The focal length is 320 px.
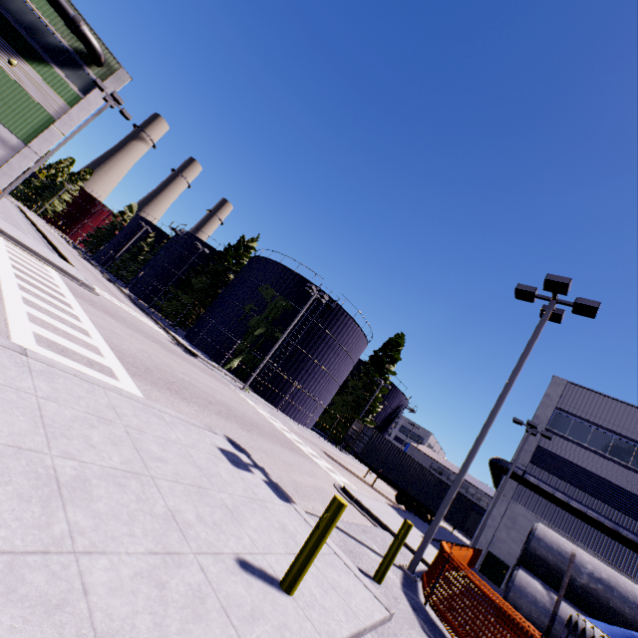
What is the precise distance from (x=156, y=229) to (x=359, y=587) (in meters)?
68.1

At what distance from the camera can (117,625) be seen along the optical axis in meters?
2.14

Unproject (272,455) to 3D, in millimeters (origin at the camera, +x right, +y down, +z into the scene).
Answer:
(-1693, 4969, 11648)

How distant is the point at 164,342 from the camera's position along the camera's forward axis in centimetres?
2053

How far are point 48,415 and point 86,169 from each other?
331ft

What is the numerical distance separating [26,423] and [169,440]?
2.51 meters

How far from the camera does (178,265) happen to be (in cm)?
4647

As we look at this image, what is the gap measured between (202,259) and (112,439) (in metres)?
46.0

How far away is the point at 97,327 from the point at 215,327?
21.6 metres

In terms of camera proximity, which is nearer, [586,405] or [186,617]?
[186,617]

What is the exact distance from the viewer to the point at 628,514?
19578 mm

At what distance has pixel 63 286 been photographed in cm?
1412

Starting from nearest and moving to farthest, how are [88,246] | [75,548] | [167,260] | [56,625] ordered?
1. [56,625]
2. [75,548]
3. [167,260]
4. [88,246]

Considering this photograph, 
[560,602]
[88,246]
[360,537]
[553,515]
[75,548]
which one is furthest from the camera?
[88,246]

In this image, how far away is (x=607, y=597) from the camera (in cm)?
1038

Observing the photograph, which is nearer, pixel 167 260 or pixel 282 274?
pixel 282 274

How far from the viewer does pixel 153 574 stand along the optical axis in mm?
2729

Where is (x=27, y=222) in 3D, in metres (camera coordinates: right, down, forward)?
(-34.36, -11.34, 37.59)

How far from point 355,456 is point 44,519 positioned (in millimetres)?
26115

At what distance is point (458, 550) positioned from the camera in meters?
12.0

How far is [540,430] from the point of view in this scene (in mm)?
23609

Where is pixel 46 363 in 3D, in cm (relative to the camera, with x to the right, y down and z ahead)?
(-433, 70, 506)

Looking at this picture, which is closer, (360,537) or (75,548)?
(75,548)
